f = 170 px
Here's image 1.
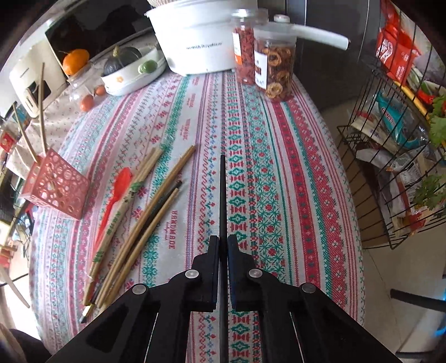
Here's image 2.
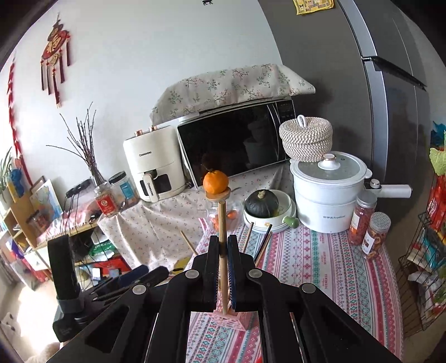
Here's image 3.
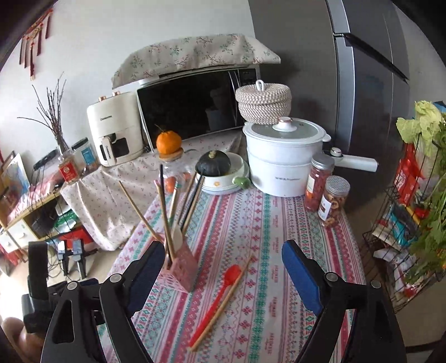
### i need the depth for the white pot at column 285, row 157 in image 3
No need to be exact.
15 in

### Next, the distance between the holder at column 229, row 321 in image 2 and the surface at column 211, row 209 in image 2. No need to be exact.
14 in

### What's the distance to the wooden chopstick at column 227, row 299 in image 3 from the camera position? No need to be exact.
11 in

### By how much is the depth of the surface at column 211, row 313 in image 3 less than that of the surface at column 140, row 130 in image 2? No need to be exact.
14 in

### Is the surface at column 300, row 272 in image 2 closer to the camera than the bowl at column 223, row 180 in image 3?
yep

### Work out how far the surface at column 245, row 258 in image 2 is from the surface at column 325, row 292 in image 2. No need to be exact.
13 in

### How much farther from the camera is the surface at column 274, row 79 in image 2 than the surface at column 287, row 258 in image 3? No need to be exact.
15 in

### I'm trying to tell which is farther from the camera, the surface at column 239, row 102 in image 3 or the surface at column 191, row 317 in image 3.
the surface at column 239, row 102 in image 3

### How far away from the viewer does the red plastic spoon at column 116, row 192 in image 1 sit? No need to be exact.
8 in

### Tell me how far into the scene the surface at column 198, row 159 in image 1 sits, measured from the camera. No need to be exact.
8 in

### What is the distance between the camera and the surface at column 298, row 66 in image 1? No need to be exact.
14 in

